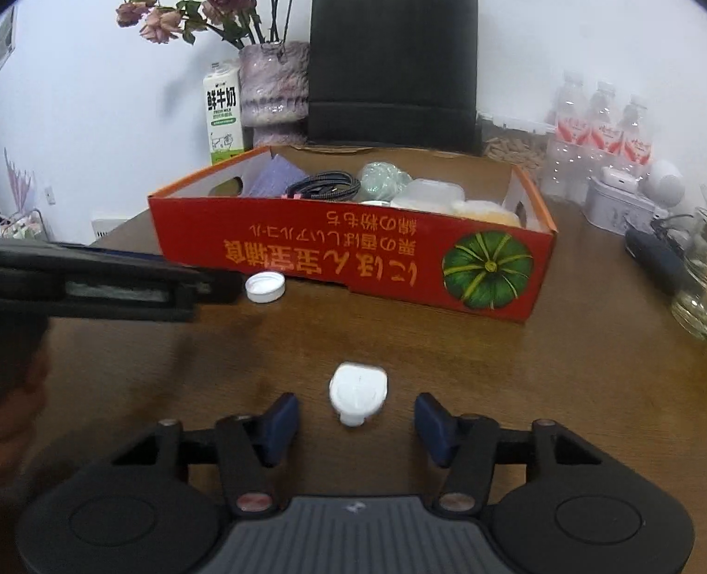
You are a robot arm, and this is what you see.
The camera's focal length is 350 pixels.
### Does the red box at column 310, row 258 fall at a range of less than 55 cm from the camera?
yes

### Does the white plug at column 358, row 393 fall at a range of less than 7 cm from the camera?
no

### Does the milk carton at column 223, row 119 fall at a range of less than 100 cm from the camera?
yes

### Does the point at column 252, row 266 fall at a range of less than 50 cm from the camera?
yes

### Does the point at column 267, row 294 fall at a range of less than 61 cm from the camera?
yes

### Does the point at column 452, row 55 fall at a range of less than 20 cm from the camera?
no

